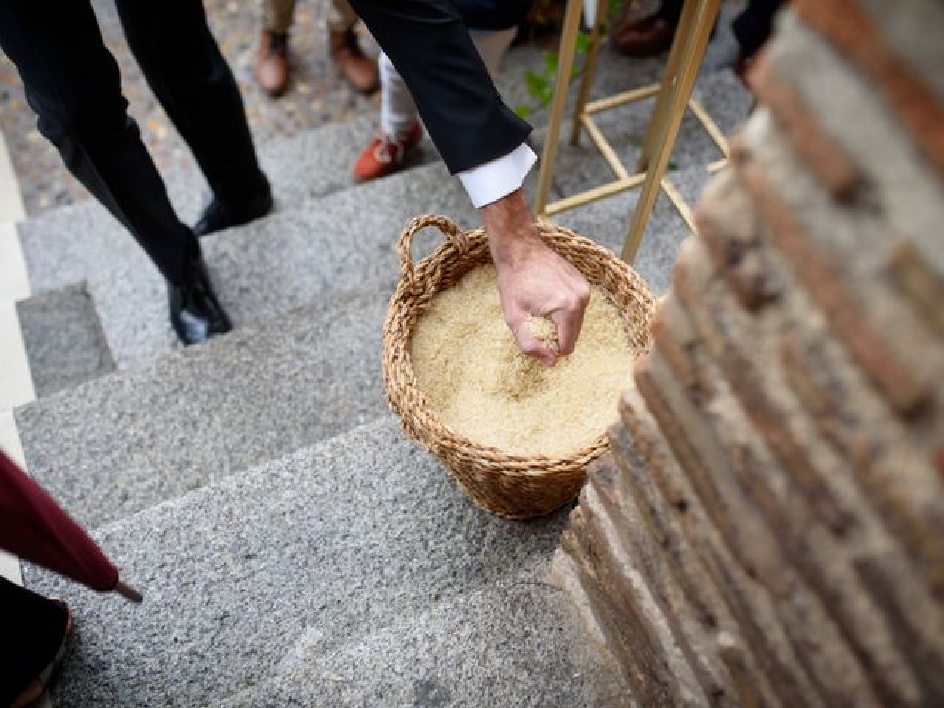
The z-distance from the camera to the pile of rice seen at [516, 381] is 149 cm.
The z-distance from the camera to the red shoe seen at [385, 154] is 218 cm.
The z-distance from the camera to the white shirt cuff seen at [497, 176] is 142 cm.
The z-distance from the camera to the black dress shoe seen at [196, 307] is 186 cm.
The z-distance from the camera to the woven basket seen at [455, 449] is 131 cm.
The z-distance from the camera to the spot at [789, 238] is 89 cm.
